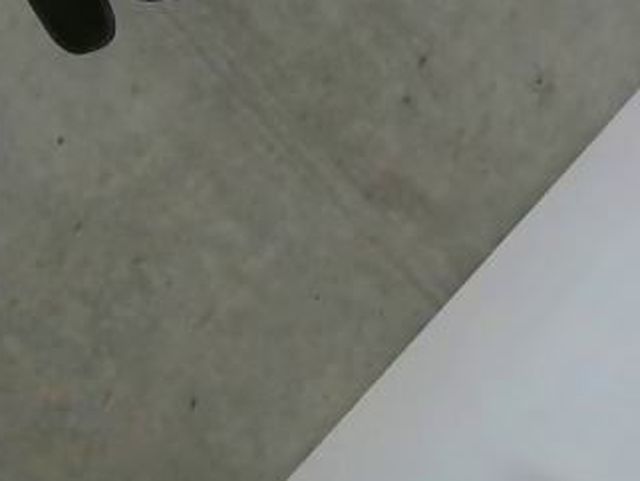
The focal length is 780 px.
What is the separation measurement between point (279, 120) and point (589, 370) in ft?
1.13

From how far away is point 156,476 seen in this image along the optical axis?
24.58 inches

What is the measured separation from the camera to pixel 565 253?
1.853 ft

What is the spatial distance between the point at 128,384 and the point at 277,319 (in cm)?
12.6

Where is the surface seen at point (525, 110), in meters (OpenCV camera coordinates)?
(0.192, -0.122, 0.713)

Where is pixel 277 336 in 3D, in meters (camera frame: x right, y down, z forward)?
(-0.034, 0.079, 0.651)

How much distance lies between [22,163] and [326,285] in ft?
0.83

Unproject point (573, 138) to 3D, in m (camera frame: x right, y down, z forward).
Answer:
(0.241, -0.098, 0.724)

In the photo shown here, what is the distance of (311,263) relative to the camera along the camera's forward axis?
2.162 ft

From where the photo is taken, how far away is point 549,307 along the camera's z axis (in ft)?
1.70

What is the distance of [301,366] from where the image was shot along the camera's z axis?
0.66m

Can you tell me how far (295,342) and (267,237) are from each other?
0.297 ft

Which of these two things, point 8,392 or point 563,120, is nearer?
point 8,392

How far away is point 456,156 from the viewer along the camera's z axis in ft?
2.28

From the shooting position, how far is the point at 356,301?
0.67 metres

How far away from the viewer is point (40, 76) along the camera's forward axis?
2.002 ft

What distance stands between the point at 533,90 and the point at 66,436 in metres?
0.50

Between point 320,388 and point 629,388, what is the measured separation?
12.71 inches

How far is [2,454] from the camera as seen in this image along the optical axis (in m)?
0.60
